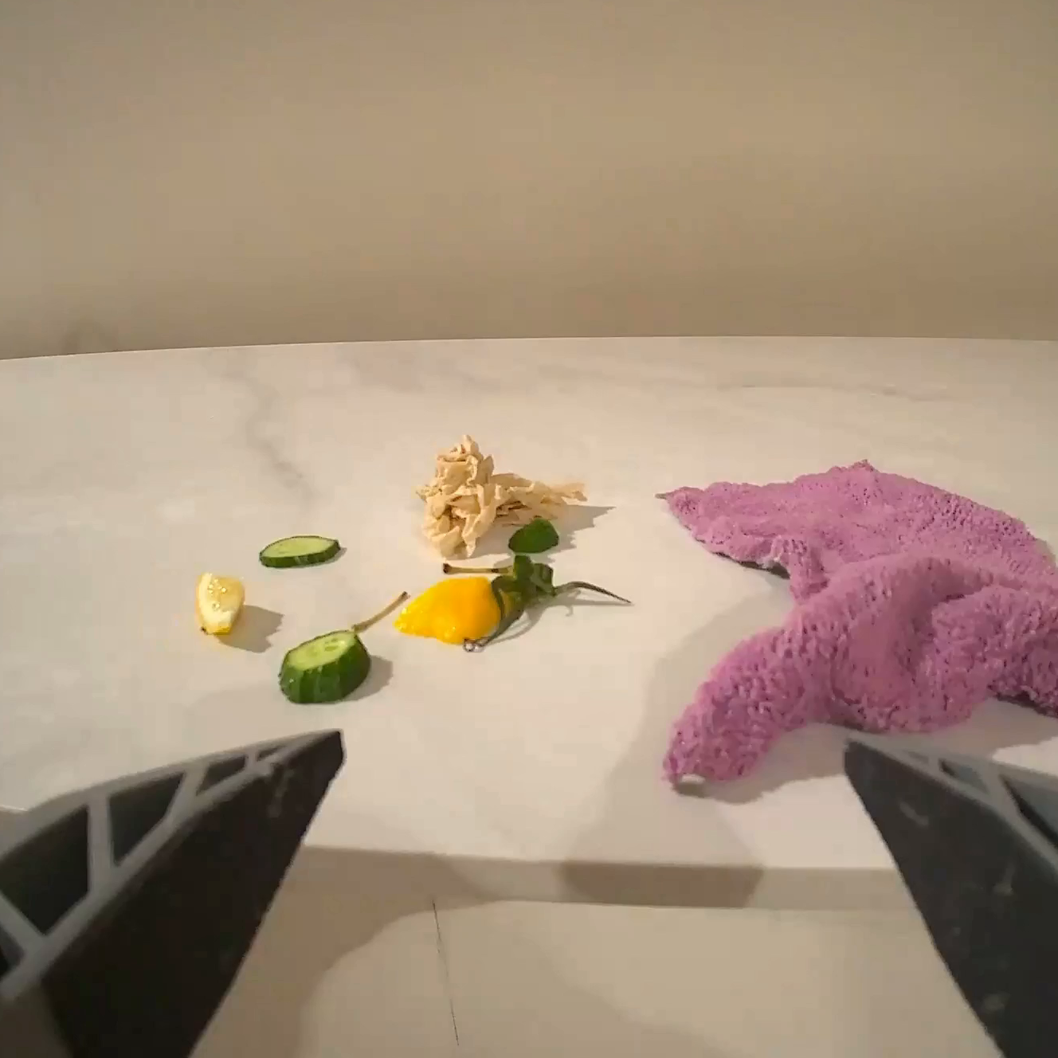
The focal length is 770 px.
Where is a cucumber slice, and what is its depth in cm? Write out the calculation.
Position in the image: (299, 550)
Edges: (259, 554), (340, 547)
Apparent size = sqrt((340 - 259)**2 + (554 - 547)**2) = 81 px
True size ~ 3.2 cm
Depth = focal length * true size / apparent size = 770 * 3.2 / 81 = 30.4 cm
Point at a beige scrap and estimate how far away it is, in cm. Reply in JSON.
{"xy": [469, 495], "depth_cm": 31.2}
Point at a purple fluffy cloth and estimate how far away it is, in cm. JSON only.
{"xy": [930, 605], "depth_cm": 19.9}
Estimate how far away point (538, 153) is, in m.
1.013
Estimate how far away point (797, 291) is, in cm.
107.9
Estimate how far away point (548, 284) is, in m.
1.075
